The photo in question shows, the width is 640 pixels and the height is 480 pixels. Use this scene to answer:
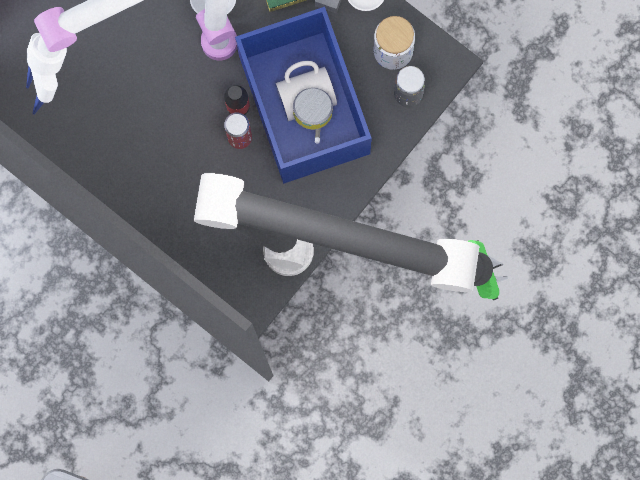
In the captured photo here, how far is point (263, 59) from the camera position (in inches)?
167.38

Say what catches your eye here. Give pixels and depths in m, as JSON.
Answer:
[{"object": "bottle", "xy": [237, 100], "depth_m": 4.124}, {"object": "jar", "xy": [394, 42], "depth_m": 4.110}]

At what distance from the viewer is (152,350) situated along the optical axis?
197.02 inches

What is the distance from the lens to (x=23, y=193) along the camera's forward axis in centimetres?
507.2

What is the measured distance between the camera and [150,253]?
382.1 cm

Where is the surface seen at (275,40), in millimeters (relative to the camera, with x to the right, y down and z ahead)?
(-96, -431, 4190)

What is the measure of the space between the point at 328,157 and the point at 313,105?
0.115 meters

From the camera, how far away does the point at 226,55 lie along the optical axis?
422.4 centimetres

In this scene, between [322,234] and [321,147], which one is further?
[321,147]

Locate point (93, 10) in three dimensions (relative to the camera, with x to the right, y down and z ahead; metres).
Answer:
(-0.432, -0.438, 3.700)

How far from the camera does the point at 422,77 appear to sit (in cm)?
410.5

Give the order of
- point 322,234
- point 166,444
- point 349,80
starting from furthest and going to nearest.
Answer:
1. point 166,444
2. point 349,80
3. point 322,234

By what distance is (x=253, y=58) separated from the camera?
13.950ft

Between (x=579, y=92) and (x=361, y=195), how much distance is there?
1.109 m

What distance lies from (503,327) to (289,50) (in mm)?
1125

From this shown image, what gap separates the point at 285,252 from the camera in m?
4.009

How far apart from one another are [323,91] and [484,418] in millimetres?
1224

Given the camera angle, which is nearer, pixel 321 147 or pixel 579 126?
pixel 321 147
